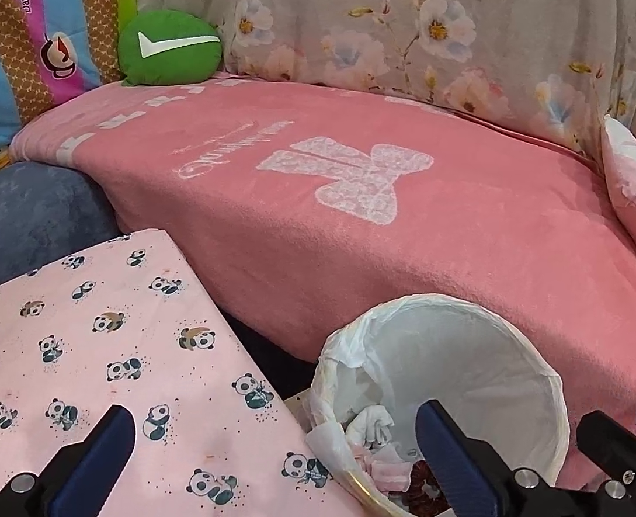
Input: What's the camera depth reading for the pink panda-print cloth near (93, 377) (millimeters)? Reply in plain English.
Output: The depth is 263 millimeters.
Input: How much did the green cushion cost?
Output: The photo can't show its price.
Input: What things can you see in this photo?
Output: There is a pink cover with a bow design, a green cushion, a colorful patterned cushion, a floral fabric backdrop, a panda-print surface, a lined trash bin, and dark gripper fingers.
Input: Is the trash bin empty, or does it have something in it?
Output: The bin has some crumpled waste at the bottom.
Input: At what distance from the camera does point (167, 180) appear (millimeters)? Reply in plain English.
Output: Estimated at 491 millimeters.
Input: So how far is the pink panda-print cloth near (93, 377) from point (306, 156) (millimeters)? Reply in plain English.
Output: Approximately 424 millimeters.
